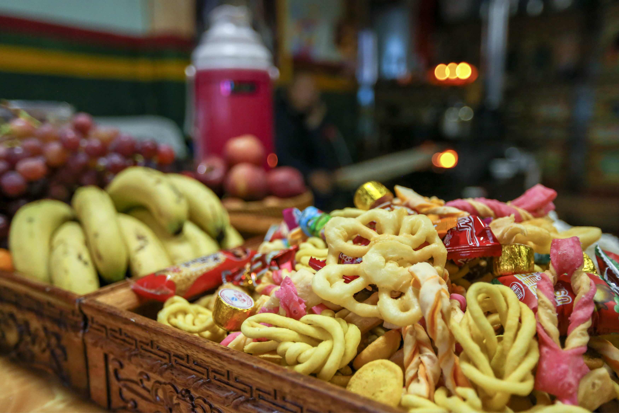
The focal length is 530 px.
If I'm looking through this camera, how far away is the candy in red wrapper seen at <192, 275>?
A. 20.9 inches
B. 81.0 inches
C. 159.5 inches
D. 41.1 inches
A
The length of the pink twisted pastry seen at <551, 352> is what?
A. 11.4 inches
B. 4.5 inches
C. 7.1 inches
B
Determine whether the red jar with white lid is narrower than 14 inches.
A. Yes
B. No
A
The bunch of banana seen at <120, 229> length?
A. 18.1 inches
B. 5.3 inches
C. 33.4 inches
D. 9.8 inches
D
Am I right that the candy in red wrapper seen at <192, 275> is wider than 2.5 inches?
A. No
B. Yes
A
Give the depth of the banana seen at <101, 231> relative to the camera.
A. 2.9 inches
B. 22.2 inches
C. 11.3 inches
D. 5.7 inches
B
